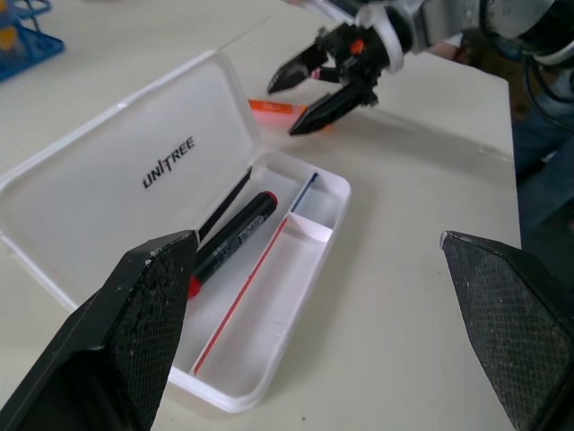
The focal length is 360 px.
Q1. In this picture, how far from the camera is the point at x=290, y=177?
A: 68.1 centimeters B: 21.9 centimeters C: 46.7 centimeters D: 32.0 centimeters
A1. D

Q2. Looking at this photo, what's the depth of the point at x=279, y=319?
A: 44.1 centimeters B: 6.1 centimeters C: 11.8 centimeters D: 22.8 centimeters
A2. D

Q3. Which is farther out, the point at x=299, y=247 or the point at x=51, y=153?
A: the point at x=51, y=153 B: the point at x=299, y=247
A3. B

